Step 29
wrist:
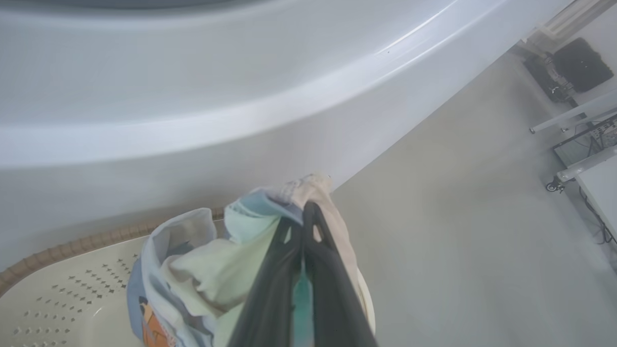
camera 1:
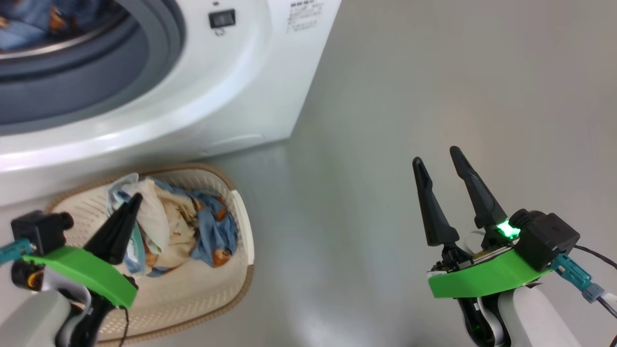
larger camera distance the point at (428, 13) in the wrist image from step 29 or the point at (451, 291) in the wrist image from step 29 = The point at (451, 291) in the wrist image from step 29.
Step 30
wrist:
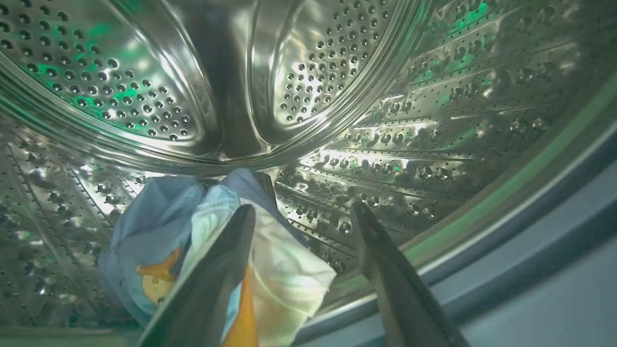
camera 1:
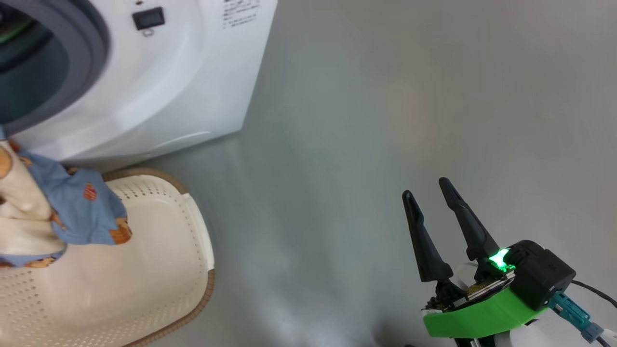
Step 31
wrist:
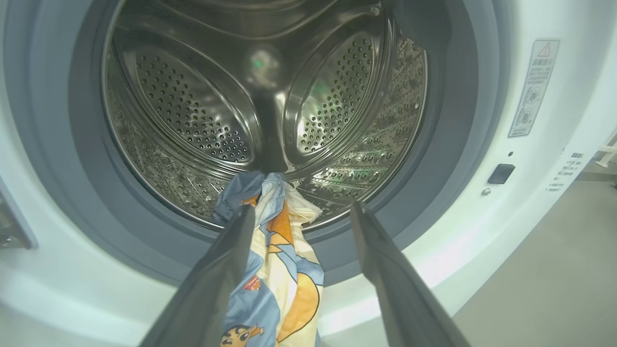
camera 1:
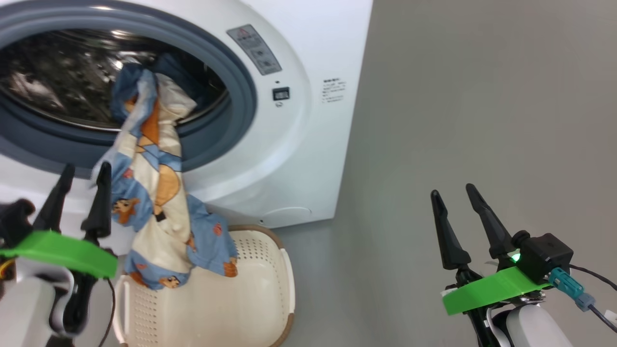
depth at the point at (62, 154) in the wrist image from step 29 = 134 millimeters.
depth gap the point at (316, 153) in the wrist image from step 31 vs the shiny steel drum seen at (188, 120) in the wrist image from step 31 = 95 millimeters.
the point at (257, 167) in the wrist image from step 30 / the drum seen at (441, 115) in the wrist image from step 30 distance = 260 millimeters.
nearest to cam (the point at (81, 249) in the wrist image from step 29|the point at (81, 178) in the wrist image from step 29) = The point at (81, 178) in the wrist image from step 29.
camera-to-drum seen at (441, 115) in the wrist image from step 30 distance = 273 millimeters.
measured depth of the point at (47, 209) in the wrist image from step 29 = 157 millimeters.
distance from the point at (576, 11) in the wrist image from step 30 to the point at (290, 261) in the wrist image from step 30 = 272 millimeters.
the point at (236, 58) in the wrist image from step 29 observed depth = 144 millimeters.
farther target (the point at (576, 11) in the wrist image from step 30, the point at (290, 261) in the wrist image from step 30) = The point at (576, 11) in the wrist image from step 30.
